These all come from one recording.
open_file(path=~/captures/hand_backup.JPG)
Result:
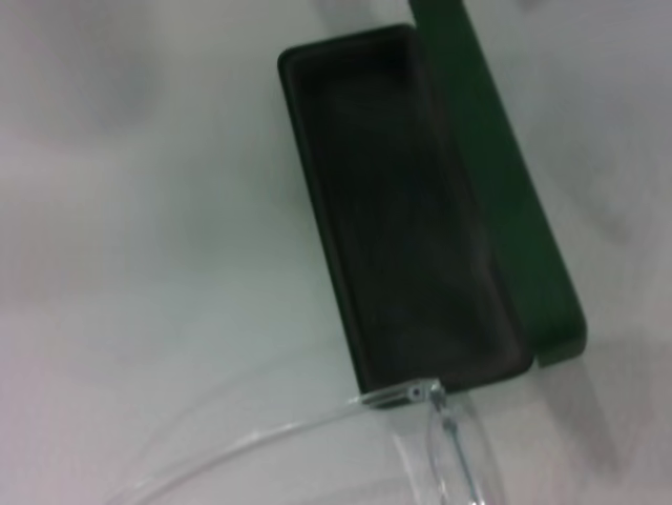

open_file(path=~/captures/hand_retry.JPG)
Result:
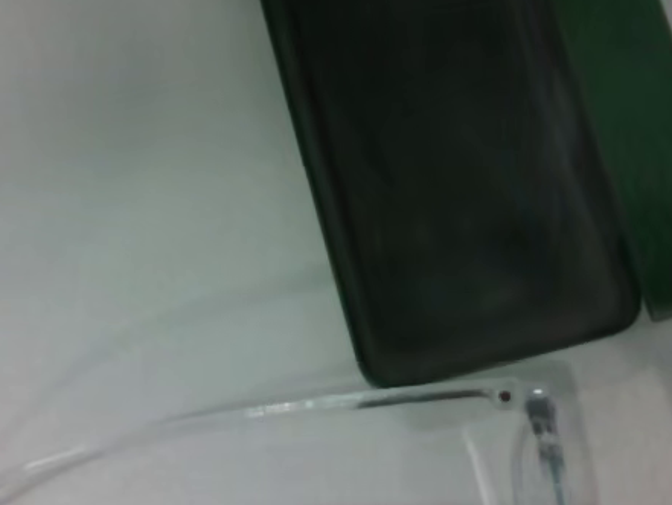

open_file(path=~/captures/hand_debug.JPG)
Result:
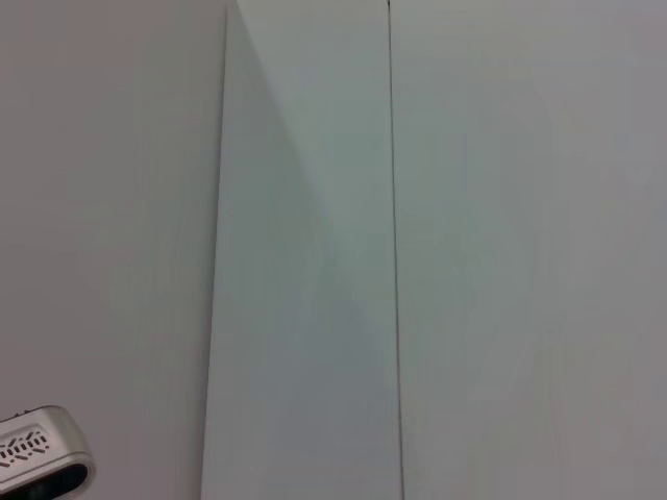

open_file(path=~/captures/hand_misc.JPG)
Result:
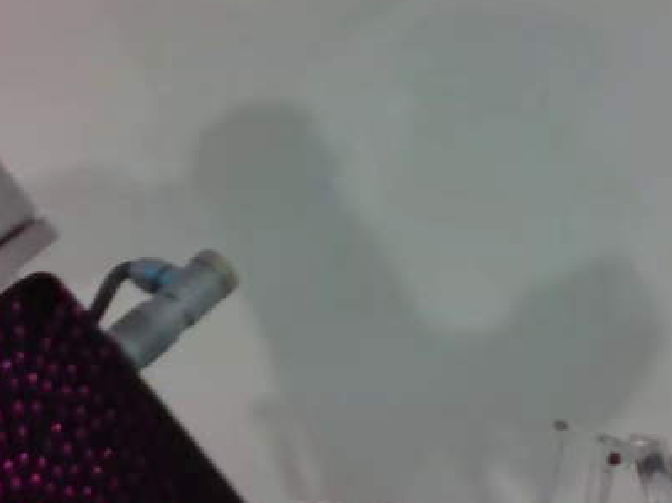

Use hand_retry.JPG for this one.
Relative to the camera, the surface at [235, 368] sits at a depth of 224 millimetres.
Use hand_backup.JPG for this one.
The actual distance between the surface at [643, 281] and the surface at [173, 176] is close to 200 millimetres.
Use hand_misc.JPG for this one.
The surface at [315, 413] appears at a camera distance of 428 millimetres.
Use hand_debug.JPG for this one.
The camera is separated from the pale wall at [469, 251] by 610 millimetres.
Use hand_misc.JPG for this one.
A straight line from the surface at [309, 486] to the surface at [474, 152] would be 186 millimetres long.
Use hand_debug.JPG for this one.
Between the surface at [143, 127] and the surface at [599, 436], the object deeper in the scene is the surface at [143, 127].
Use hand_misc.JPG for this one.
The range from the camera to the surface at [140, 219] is 499 millimetres.
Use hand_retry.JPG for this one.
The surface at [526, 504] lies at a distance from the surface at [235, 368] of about 75 millimetres.
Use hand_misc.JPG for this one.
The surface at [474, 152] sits 499 millimetres from the camera.
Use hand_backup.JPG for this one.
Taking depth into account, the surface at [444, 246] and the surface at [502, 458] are 82 millimetres apart.
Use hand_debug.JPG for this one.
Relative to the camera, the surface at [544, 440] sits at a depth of 527 millimetres.
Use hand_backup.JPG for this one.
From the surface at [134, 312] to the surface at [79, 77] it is 117 millimetres.
